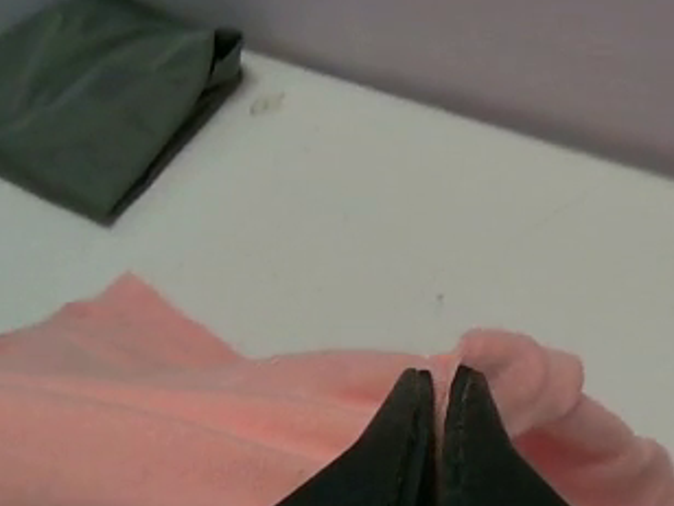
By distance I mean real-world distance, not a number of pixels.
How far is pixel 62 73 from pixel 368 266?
0.344 meters

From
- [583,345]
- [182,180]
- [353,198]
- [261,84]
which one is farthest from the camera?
[261,84]

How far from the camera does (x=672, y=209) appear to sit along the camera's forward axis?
0.603m

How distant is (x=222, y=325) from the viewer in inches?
24.61

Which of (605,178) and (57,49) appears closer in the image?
(605,178)

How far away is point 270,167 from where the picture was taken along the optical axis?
717 mm

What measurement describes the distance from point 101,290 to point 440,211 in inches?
10.17

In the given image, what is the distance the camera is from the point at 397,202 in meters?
0.663

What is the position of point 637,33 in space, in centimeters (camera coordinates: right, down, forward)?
(20.0, -14.7, 55.5)

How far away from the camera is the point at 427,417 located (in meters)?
0.117

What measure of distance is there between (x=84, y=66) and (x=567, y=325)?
483 millimetres

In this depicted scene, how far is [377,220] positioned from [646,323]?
217 mm

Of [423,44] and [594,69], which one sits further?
[423,44]

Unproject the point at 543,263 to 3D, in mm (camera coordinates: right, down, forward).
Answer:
(147, 8, 597)

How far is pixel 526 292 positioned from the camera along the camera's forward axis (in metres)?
0.585

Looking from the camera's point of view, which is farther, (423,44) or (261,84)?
(261,84)

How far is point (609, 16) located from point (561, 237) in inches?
6.15

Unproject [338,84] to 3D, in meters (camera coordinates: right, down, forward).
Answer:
(0.003, -0.146, 0.765)

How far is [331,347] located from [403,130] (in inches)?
8.38

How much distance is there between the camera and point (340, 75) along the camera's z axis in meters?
0.770

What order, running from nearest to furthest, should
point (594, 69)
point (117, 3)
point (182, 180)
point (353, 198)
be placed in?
point (594, 69), point (353, 198), point (182, 180), point (117, 3)

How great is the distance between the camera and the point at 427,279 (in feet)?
2.005

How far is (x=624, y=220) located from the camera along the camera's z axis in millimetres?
605
